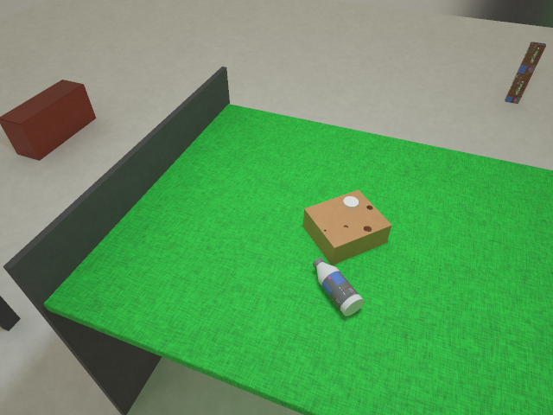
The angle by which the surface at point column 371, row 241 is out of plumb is 0°.
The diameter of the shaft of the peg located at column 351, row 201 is 4.2 cm.
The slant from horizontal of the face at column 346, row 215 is 0°.
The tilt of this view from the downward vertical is 46°.
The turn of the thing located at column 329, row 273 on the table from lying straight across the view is 60°.
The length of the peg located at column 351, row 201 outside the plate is 0.9 cm.
